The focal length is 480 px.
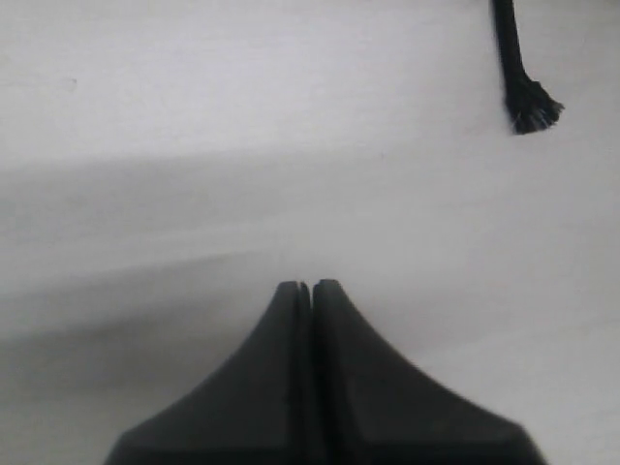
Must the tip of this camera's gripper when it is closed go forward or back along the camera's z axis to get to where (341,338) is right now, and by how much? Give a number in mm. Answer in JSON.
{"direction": "back", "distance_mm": 33}

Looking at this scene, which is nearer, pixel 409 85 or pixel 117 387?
pixel 117 387

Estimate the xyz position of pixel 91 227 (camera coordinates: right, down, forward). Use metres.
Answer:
(-0.081, 0.006, 0.180)

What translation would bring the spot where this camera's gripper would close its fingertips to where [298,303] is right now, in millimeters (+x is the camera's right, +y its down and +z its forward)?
(-4, -12, -18)

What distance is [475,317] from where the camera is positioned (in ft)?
0.762

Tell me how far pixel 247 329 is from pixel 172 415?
0.461 ft

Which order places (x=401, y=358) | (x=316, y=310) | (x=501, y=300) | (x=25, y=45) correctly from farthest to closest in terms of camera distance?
(x=501, y=300)
(x=25, y=45)
(x=316, y=310)
(x=401, y=358)

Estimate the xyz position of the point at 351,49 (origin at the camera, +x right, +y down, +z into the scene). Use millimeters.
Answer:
(18, -68, 203)

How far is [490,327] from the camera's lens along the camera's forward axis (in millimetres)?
235

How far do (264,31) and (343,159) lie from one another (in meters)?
0.061

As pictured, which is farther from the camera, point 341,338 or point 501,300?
point 501,300

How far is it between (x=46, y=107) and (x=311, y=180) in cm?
10.3

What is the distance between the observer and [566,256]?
24.5 cm

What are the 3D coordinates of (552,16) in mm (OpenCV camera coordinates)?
(116, -92, 230)

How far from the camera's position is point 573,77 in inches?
9.30

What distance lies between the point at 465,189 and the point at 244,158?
10.5 centimetres

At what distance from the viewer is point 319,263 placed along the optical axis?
20.8cm

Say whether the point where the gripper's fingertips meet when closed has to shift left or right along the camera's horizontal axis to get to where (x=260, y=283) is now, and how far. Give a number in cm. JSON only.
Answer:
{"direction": "left", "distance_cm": 2.2}

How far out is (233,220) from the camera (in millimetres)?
195

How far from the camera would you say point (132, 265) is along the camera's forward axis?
0.185 m

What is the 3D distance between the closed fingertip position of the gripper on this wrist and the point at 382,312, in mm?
104

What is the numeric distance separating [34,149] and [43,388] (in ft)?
0.291

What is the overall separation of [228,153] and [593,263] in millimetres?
196

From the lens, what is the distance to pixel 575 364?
252 mm

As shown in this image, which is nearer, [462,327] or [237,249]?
[237,249]

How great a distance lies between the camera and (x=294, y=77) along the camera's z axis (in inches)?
7.78

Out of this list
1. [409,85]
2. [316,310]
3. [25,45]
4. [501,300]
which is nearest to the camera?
[316,310]
